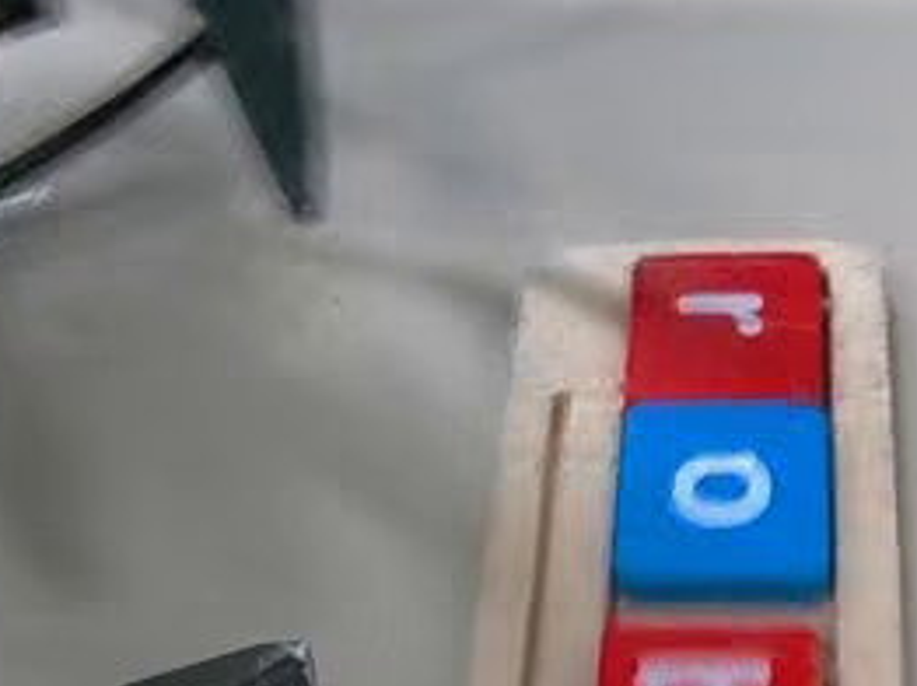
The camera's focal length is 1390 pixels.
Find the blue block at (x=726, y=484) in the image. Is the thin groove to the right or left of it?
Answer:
Left
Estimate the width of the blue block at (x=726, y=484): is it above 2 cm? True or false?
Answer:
True
